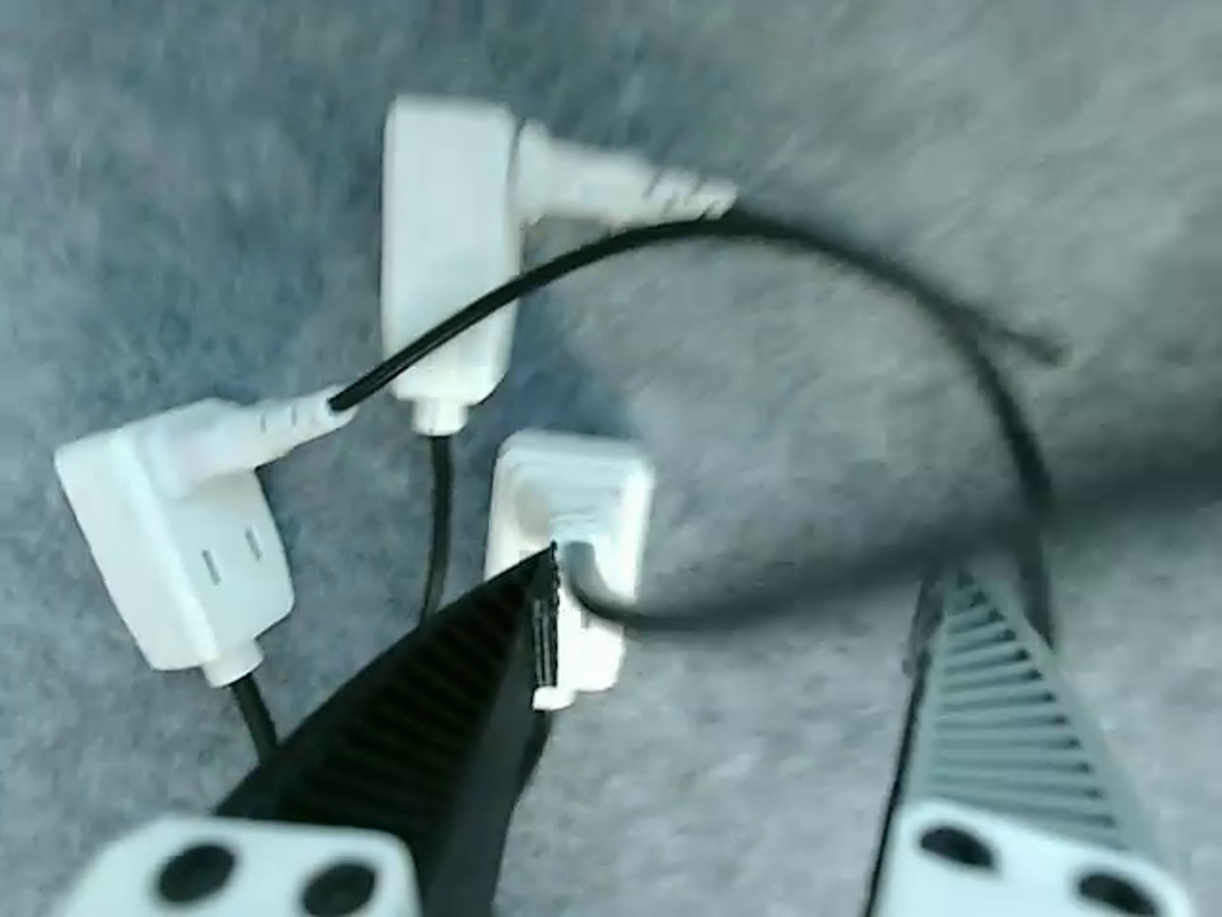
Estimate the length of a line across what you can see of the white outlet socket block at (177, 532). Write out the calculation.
Real size ≈ 6.1 cm
Endpoints: (140, 421), (227, 682)
Size in pixels = √((227 − 140)² + (682 − 421)²) = 275 px
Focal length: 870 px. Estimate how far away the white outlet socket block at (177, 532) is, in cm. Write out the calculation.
Depth = focal length × real size / size in pixels = 870 × 6.1 / 275 = 19.3 cm
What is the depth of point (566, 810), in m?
0.22
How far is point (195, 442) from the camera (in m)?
0.18
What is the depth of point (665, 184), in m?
0.17
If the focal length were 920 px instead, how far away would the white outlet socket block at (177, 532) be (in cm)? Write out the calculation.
Depth = focal length × real size / size in pixels = 920 × 6.1 / 275 = 20.4 cm
